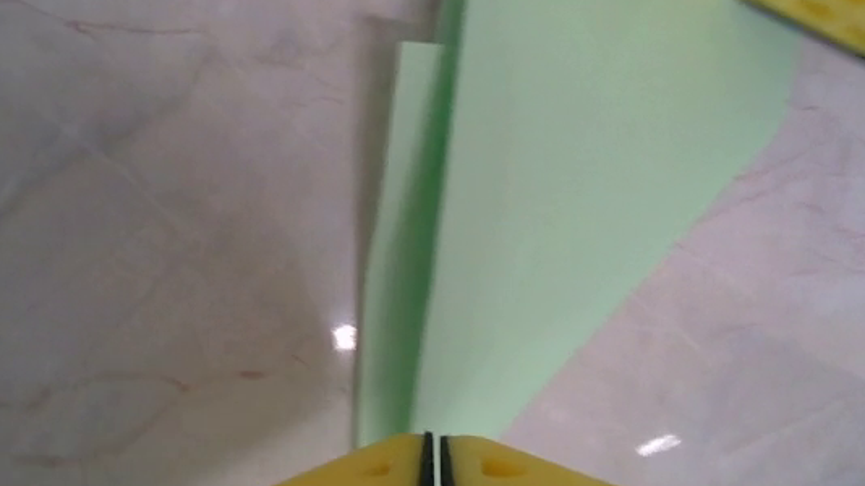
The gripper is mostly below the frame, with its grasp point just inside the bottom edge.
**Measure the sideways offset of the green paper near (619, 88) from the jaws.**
3.6 centimeters to the right

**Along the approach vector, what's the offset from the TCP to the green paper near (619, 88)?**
5.5 centimeters

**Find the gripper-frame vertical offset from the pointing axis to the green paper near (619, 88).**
4.2 centimeters up

